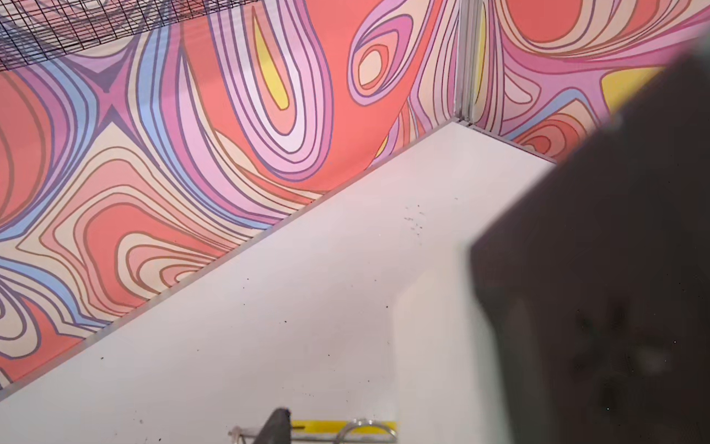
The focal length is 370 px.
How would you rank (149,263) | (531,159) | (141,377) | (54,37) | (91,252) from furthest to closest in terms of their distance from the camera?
(531,159) > (149,263) > (91,252) > (141,377) > (54,37)

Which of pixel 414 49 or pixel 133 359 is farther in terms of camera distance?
pixel 414 49

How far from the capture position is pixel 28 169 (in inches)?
18.49

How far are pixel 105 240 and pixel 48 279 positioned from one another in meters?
0.083

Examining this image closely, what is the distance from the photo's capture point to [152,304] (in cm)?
62.2

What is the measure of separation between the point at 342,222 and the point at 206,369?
1.018ft

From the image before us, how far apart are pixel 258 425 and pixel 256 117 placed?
1.410 feet

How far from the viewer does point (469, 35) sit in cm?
81.5

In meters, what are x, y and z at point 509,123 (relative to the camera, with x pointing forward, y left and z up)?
(0.847, -0.359, 0.215)

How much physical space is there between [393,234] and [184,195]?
34.7 centimetres

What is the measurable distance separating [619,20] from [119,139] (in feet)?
2.557

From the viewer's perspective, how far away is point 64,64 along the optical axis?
44.9 centimetres

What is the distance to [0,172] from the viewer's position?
45.6 cm

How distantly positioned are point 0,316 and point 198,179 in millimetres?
305

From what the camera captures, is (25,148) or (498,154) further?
(498,154)

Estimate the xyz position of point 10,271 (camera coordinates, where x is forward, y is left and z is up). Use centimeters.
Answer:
(50.1, 45.2, -6.1)

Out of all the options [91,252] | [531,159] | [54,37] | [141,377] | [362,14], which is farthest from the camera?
[531,159]

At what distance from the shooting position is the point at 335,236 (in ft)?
2.151

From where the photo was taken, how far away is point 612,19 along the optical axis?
1.937ft

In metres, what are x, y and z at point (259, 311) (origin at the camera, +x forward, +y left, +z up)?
(0.565, 0.143, -0.126)

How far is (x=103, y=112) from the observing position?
0.492m

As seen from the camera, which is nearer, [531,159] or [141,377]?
[141,377]

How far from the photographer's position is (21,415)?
0.502 meters
